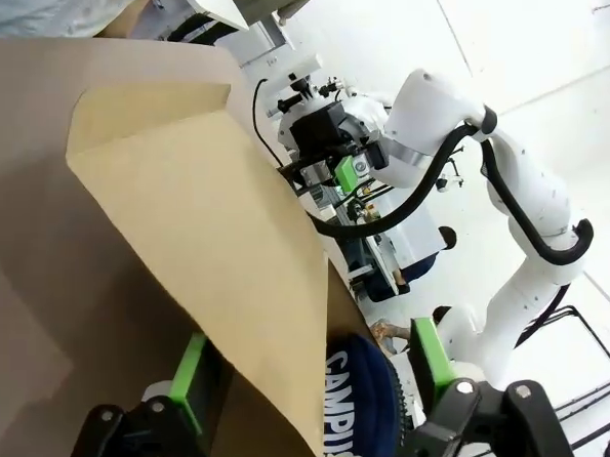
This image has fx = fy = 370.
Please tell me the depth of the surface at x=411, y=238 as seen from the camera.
102.0 inches from the camera.
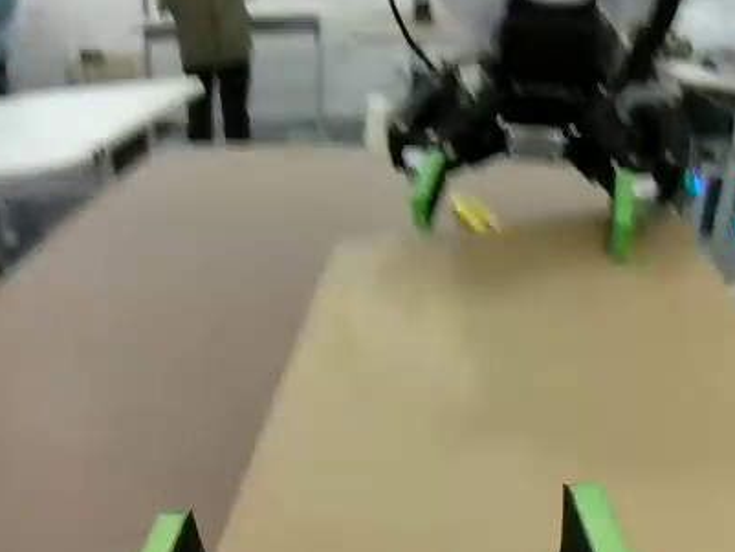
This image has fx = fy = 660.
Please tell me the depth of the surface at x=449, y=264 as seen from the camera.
12.8 inches from the camera.
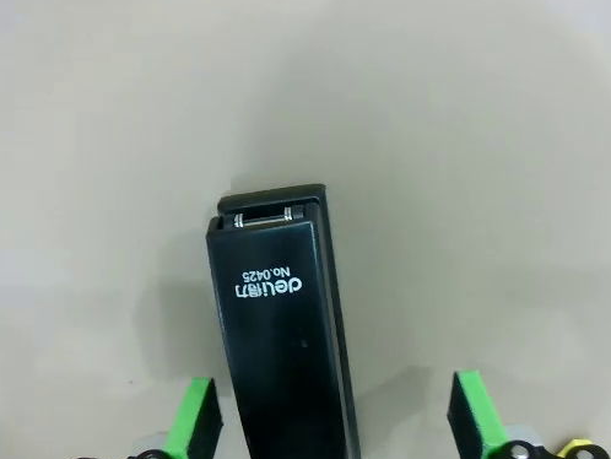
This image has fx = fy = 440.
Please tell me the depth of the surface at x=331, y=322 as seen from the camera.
4.2 inches from the camera.
